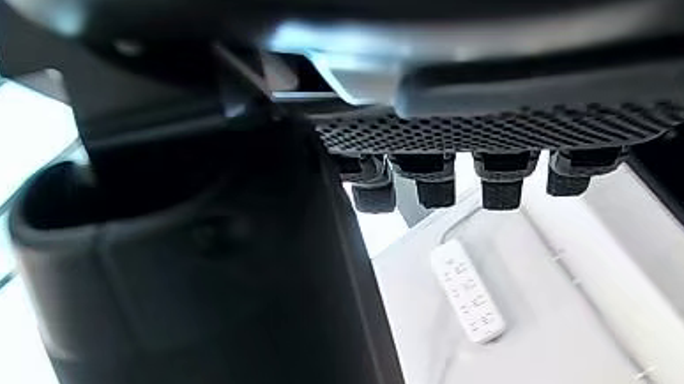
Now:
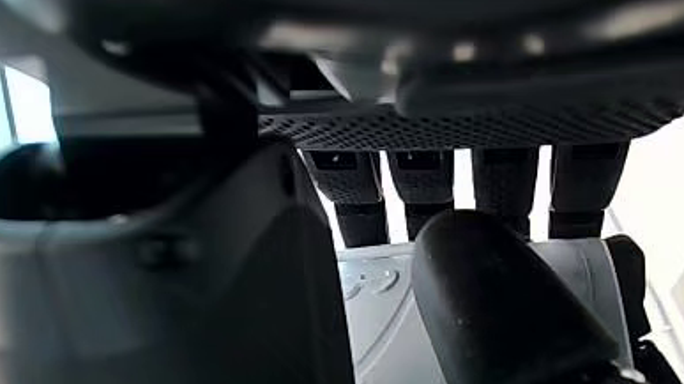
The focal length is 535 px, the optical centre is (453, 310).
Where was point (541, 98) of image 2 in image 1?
on the gripper
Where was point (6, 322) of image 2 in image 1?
moved
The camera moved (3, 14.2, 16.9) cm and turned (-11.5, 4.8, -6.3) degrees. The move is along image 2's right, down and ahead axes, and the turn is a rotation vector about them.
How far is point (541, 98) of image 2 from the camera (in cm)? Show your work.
Same point in image 1: it moves with the camera, so can't triangulate
Depth by eye ≈ 5.6 cm
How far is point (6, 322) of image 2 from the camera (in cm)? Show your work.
Same point in image 1: it moved, so can't triangulate
Depth by eye ≈ 4.1 cm
